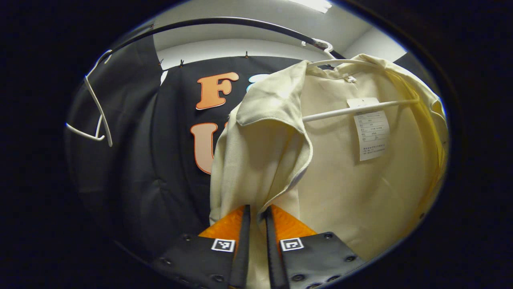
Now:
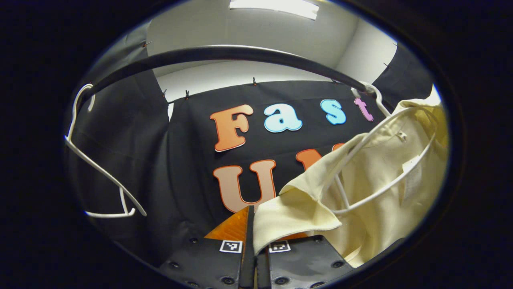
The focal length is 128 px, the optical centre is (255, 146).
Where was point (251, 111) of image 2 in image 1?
[236, 78]
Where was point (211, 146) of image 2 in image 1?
[193, 105]
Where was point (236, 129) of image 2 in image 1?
[219, 91]
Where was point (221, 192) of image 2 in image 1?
[195, 149]
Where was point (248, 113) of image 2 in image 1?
[233, 79]
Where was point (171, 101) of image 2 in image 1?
[166, 69]
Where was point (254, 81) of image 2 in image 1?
[246, 54]
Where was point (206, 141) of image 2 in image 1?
[189, 101]
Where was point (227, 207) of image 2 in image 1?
[198, 165]
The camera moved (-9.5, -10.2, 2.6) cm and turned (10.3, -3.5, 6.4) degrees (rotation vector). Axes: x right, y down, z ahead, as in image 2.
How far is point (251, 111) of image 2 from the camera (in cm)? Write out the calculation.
In image 1: (236, 78)
Lens distortion: too large to triangulate
Depth by eye ≈ 77.0 cm
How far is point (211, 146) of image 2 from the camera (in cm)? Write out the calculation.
In image 1: (193, 105)
Lens distortion: too large to triangulate
Depth by eye ≈ 67.7 cm
